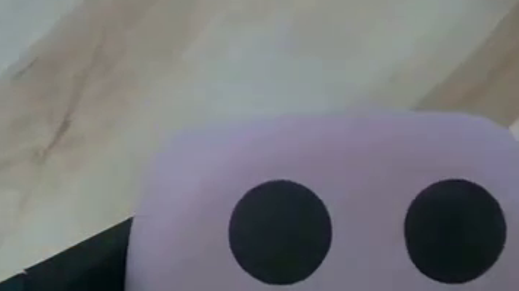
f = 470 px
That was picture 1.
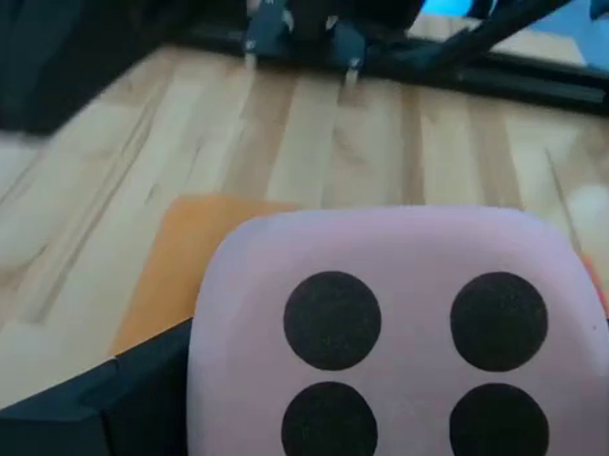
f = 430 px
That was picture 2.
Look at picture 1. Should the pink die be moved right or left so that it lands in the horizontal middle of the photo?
left
